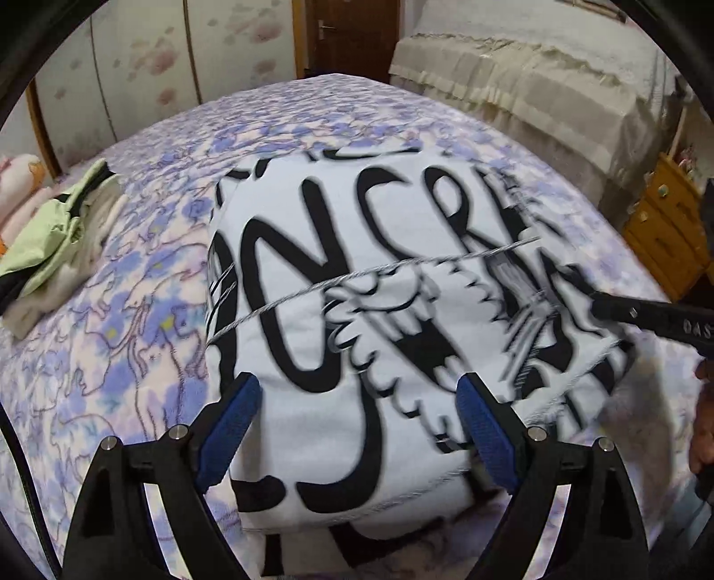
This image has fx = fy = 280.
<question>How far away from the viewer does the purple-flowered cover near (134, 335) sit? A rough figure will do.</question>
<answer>0.19 m, roughly.</answer>
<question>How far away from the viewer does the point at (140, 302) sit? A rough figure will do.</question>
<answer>0.22 m, roughly.</answer>
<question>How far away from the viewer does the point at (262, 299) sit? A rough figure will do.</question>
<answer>0.14 m, roughly.</answer>
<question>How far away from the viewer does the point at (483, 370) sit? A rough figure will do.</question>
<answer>0.13 m, roughly.</answer>
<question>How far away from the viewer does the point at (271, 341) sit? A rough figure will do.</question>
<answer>0.13 m, roughly.</answer>
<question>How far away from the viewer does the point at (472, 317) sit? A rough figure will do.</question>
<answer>0.14 m, roughly.</answer>
